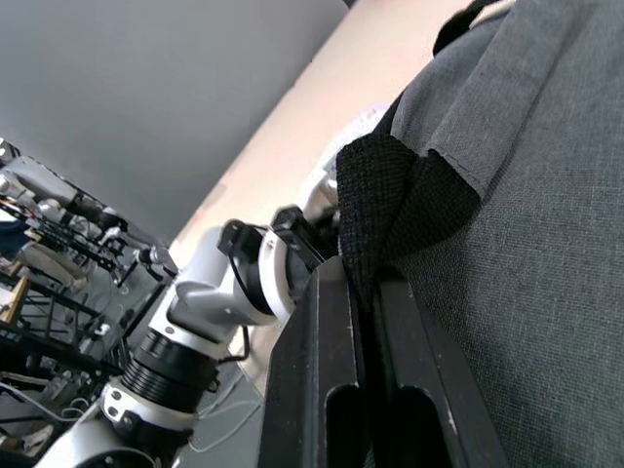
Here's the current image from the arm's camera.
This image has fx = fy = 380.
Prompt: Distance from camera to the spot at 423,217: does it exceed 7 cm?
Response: yes

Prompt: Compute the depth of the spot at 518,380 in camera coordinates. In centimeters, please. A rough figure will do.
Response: 8 cm

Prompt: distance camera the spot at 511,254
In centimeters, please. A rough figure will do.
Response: 10 cm

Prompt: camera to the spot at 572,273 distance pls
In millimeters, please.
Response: 88 mm

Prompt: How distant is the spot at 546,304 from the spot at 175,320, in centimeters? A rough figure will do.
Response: 22 cm

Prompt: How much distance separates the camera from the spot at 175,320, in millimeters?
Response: 254 mm

